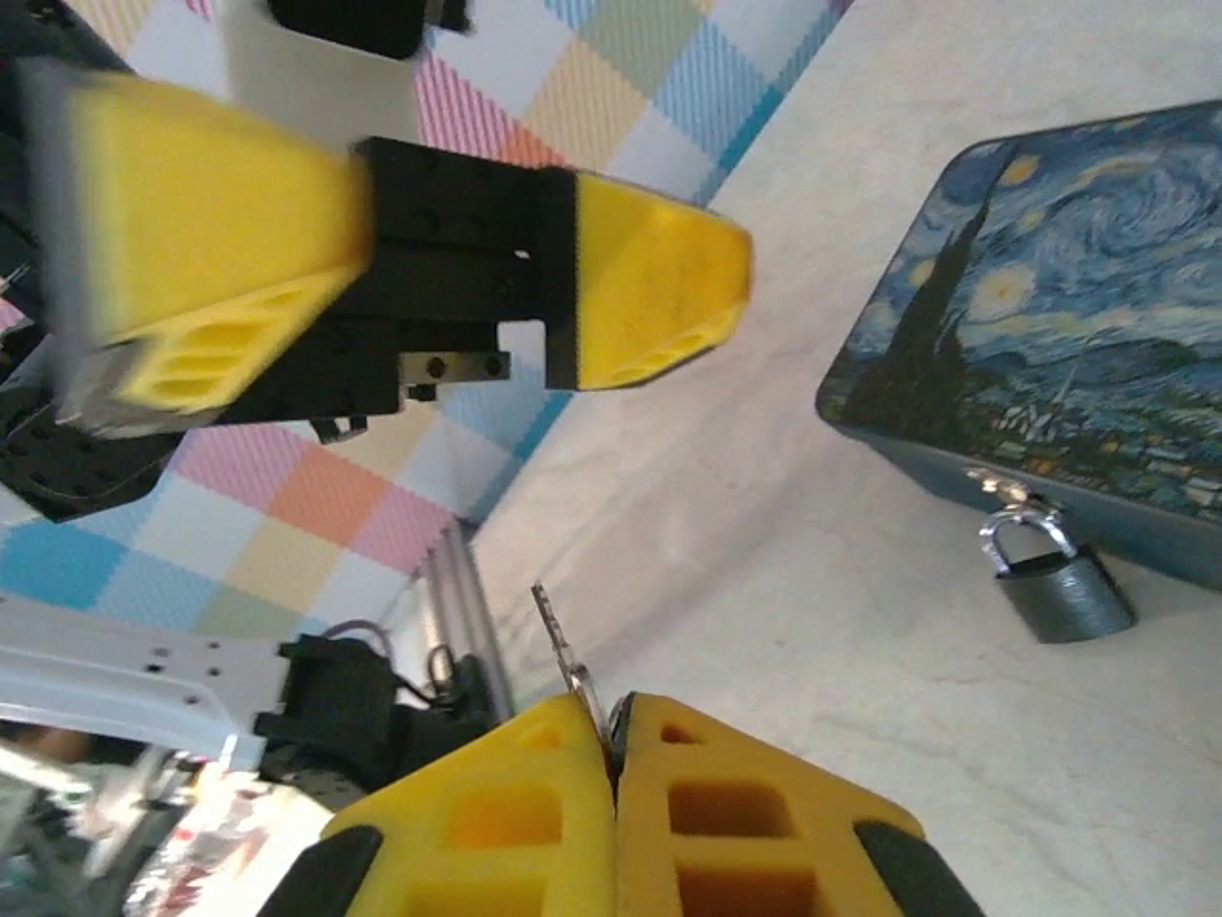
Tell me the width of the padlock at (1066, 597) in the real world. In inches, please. 1.2 in
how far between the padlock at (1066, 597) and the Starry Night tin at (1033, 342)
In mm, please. 83 mm
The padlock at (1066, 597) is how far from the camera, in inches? 9.5 in
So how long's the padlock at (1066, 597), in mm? 49 mm
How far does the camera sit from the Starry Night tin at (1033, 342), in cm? 23.4 cm
